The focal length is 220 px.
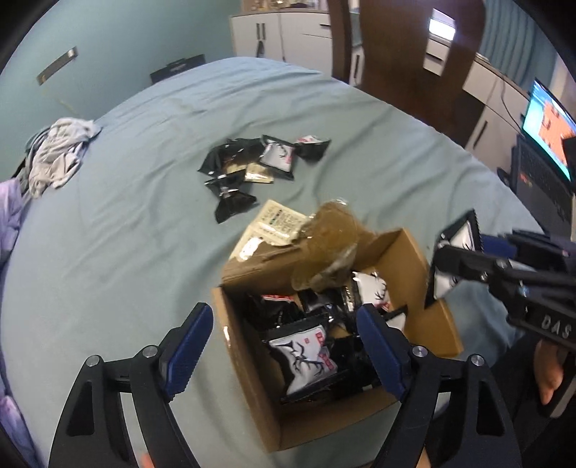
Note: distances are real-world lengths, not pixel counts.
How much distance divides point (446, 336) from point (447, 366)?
0.12 metres

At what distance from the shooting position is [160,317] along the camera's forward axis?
21.0 cm

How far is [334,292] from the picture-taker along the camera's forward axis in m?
0.20

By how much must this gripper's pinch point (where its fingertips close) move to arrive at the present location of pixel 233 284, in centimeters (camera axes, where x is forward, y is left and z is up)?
(3.3, 3.9, 0.5)

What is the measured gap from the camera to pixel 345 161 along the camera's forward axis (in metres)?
0.32

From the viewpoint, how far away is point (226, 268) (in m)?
0.16

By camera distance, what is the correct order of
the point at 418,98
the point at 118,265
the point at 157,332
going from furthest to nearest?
the point at 418,98 > the point at 118,265 > the point at 157,332

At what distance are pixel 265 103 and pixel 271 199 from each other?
289 mm

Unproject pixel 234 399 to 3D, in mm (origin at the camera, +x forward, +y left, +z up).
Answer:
(174, 49, -148)

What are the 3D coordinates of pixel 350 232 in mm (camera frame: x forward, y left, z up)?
(174, -52, 10)

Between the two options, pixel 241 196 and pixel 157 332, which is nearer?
pixel 157 332

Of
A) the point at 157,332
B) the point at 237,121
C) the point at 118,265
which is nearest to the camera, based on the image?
the point at 157,332

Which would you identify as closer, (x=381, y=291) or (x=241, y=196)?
(x=381, y=291)

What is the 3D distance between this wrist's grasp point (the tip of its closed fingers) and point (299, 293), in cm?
7.0

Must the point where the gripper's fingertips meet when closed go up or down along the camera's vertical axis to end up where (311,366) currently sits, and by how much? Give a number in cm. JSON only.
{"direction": "down", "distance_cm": 5.2}

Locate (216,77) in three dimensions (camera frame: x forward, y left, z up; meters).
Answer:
(0.550, 0.227, 0.548)

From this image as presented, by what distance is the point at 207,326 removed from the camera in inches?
4.07

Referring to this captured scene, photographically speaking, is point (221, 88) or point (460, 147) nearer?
point (460, 147)

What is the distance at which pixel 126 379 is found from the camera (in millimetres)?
56

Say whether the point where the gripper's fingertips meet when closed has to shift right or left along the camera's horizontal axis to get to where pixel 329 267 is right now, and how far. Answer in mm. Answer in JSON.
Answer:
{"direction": "right", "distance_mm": 36}

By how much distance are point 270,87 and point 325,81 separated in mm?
171

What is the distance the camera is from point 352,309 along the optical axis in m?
0.20

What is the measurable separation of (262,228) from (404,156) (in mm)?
289

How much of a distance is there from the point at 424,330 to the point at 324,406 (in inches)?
4.75

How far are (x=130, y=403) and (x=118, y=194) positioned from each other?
0.33m

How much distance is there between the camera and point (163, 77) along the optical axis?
3.455 feet

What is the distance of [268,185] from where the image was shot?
30.0 cm
